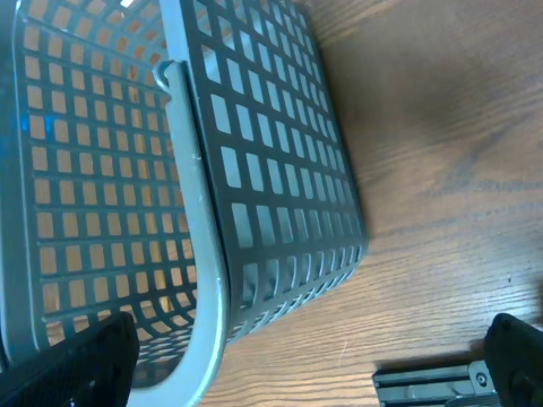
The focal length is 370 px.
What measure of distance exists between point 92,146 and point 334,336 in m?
0.332

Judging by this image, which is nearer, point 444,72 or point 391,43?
point 444,72

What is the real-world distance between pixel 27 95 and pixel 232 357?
1.306ft

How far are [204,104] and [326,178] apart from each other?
159 millimetres

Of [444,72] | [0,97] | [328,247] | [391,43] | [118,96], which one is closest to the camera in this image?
[328,247]

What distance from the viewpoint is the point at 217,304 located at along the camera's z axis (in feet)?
0.527

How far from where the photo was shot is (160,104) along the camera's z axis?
47.5cm

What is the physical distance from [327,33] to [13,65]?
1.072ft

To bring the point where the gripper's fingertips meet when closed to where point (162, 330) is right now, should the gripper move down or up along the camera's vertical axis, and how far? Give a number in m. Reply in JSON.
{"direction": "down", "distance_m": 0.090}

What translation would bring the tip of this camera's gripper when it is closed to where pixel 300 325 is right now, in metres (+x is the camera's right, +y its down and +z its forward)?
(0.028, 0.119, 0.364)

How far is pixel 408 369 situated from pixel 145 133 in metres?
0.393

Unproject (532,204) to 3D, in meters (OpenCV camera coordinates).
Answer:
(0.237, 0.001, 0.310)

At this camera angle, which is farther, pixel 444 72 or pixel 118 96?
pixel 118 96

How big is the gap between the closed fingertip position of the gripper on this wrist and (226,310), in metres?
0.073

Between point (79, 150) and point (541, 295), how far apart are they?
0.443 m

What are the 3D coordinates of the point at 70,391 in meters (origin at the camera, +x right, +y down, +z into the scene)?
(-0.040, 0.037, 0.077)

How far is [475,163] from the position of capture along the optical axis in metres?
0.341

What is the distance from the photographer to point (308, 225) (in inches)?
10.52

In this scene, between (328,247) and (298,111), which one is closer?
(328,247)

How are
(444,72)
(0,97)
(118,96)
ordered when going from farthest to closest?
(118,96) → (444,72) → (0,97)

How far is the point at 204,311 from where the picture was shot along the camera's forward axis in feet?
0.542

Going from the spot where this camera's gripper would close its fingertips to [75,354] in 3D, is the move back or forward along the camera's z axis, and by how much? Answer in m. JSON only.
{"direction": "back", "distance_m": 0.018}

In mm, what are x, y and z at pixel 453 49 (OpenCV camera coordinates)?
(186, -159, 358)

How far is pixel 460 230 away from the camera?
0.348 metres

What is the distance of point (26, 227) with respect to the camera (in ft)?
0.989

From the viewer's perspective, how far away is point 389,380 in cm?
37.2

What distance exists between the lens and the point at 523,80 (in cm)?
31.8
